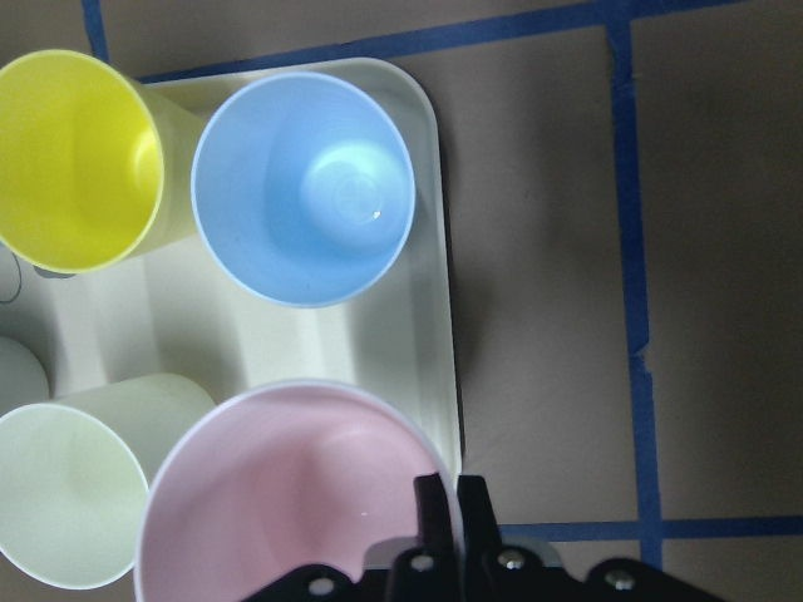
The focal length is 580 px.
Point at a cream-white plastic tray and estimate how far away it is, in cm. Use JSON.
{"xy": [163, 310], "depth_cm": 29.5}
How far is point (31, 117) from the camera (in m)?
0.221
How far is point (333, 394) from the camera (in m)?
0.166
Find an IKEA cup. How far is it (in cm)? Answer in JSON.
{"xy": [82, 457], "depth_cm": 27.2}
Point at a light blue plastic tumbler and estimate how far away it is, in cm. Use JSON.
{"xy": [305, 182], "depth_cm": 26.7}
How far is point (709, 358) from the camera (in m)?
0.263
